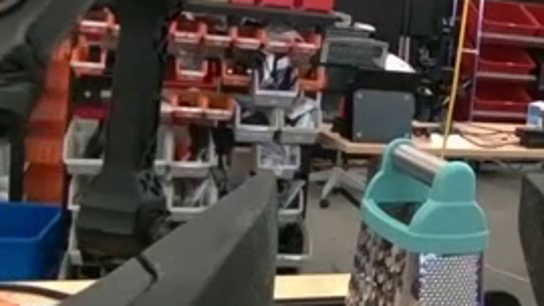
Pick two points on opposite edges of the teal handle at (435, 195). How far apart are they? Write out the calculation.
Real size ≈ 7.3 cm
Edges: (412, 250), (449, 163)
Apparent size = sqrt((449 - 412)^2 + (250 - 163)^2) = 95 px
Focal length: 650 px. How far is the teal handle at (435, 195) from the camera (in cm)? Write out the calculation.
Depth = focal length * real size / apparent size = 650 * 7.3 / 95 = 49.9 cm
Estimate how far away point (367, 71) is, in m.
2.383
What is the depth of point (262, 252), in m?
0.089
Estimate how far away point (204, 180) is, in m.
2.277
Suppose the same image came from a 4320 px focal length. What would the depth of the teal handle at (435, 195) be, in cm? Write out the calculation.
Depth = focal length * real size / apparent size = 4320 * 7.3 / 95 = 332.0 cm
